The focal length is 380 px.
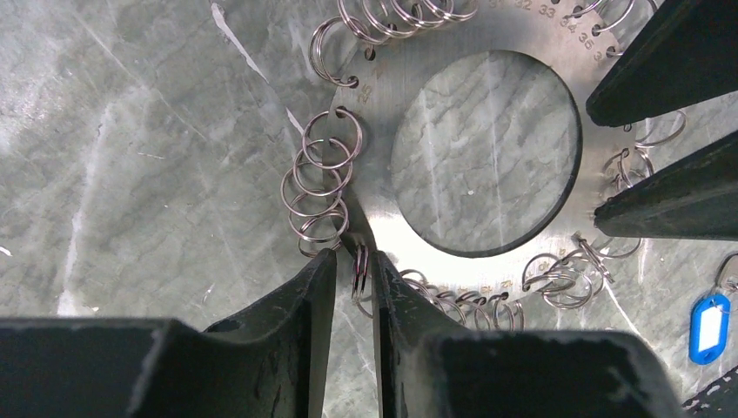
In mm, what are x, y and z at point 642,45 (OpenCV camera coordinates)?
(68, -41, 92)

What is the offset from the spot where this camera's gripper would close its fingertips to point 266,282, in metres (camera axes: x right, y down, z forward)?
(-0.036, 0.012, 0.006)

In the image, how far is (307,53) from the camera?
0.134 metres

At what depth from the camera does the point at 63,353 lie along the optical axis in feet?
0.105

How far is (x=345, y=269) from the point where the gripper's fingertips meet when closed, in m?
0.014

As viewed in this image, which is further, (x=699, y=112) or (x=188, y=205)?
(x=699, y=112)

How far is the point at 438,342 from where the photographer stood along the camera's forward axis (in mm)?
34

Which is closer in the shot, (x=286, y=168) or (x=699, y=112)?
(x=286, y=168)

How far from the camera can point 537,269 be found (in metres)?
0.180

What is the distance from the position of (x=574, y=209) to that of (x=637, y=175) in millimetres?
35

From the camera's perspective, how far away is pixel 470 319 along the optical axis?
0.179 meters

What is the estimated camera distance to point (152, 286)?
0.147 m

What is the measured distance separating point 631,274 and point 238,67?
8.26 inches

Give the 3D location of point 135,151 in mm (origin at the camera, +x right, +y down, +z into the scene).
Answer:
(-82, -21, 132)

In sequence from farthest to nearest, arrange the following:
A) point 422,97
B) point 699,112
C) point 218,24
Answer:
1. point 699,112
2. point 422,97
3. point 218,24

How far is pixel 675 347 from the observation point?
0.216m

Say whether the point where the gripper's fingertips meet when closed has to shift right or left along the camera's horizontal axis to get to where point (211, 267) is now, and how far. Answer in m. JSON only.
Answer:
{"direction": "left", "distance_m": 0.056}

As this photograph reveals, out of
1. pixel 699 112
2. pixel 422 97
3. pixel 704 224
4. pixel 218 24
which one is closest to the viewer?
pixel 704 224

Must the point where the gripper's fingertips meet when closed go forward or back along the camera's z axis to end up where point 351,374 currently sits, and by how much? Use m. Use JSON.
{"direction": "forward", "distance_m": 0.028}

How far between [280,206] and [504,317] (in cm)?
12.0

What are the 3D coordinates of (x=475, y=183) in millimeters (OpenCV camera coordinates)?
(46, -12, 161)

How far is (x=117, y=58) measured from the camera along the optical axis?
0.123 meters

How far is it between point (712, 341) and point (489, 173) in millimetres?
182

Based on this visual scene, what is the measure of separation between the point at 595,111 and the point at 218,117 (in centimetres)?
12.4

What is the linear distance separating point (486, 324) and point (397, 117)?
108 mm

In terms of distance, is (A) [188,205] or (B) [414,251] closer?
(A) [188,205]

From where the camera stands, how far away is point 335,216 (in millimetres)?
151
